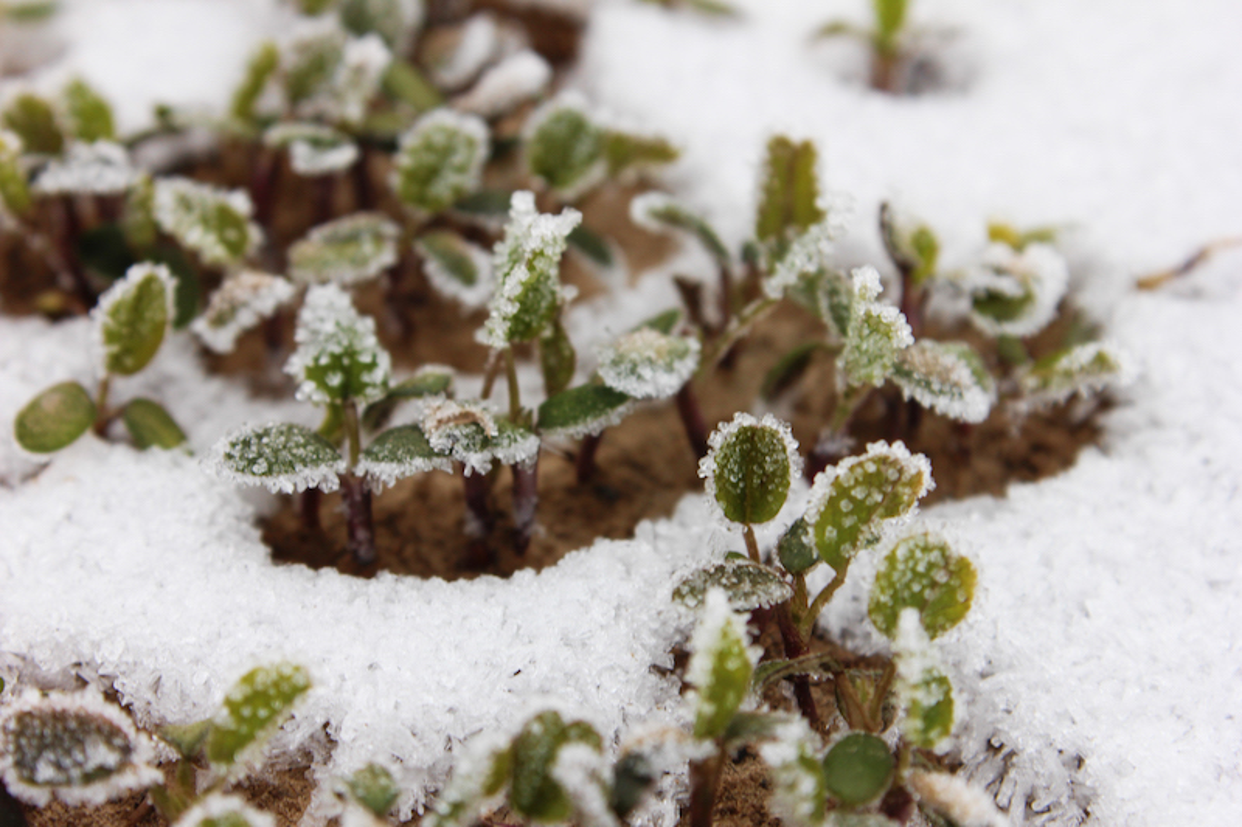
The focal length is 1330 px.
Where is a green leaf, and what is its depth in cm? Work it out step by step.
Pixel: (863, 498)
Opposite edges: (815, 542), (921, 455)
Size in pixels = sqrt((921 - 815)^2 + (542 - 455)^2) = 137 px
True size: about 1.4 cm
Depth = focal length * true size / size in pixels = 1330 * 1.4 / 137 = 13.6 cm
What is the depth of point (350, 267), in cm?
17.3
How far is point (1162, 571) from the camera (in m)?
0.152
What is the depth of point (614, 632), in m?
0.144
